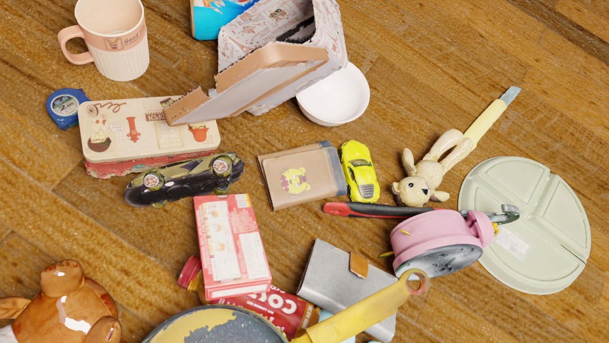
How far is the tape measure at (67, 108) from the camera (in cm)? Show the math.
Edges: (46, 100), (90, 100)
Real span ≈ 6.0 cm
Span in pixels = 90 - 46 = 44 px
Focal length ≈ 440 px
Distance from the camera = focal length × real span / span in pixels = 440 × 6.0 / 44 = 60.0 cm
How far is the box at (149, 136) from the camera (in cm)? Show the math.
Edges: (81, 144), (217, 125)
Real span ≈ 18.5 cm
Span in pixels = √((217 - 81)² + (144 - 125)²) = 137 px
Distance from the camera = focal length × real span / span in pixels = 440 × 18.5 / 137 = 59.4 cm
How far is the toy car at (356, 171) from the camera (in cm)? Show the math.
Edges: (351, 139), (367, 202)
Real span ≈ 9.8 cm
Span in pixels = √((367 - 351)² + (202 - 139)²) = 65 px
Distance from the camera = focal length × real span / span in pixels = 440 × 9.8 / 65 = 66.3 cm
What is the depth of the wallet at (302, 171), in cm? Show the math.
Edges: (264, 183), (341, 165)
Real span ≈ 11.5 cm
Span in pixels = √((341 - 264)² + (183 - 165)²) = 79 px
Distance from the camera = focal length × real span / span in pixels = 440 × 11.5 / 79 = 64.1 cm
